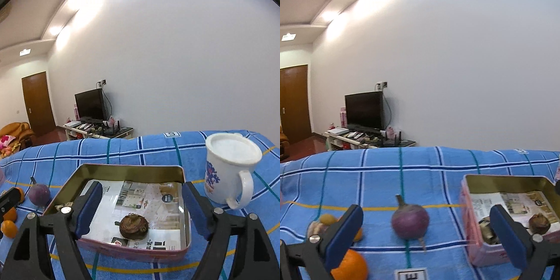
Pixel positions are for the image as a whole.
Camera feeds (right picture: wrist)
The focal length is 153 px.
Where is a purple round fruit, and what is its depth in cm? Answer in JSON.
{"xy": [410, 221], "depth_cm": 17.7}
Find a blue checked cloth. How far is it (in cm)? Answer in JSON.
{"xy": [385, 171], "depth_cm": 28.3}
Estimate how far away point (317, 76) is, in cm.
247.2
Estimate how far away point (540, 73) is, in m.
0.768
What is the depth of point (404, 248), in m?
0.178
